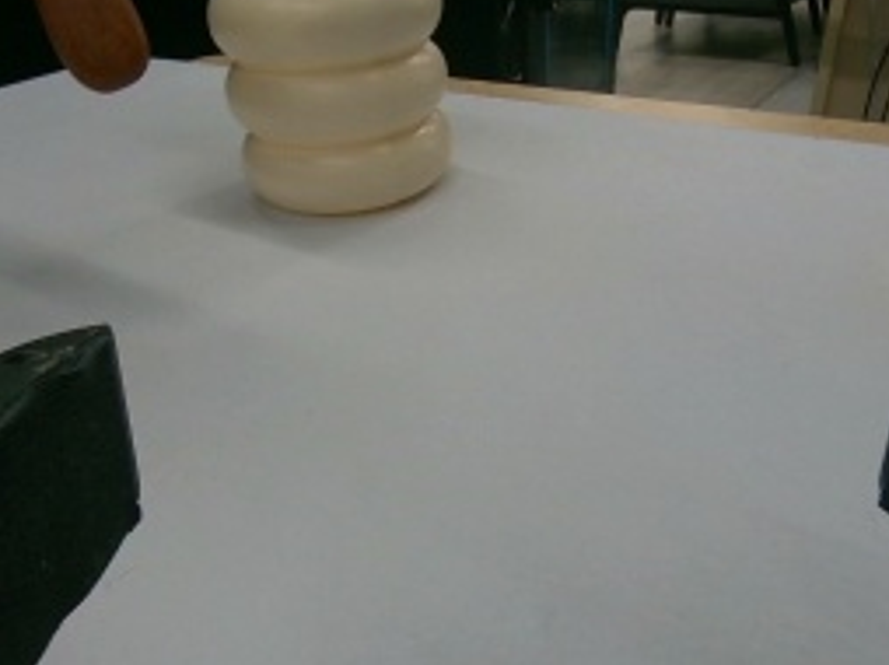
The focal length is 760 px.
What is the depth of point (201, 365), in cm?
25.7
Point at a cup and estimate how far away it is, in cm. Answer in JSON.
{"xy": [330, 85], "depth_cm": 31.8}
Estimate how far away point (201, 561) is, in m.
0.187
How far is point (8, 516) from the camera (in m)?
0.067
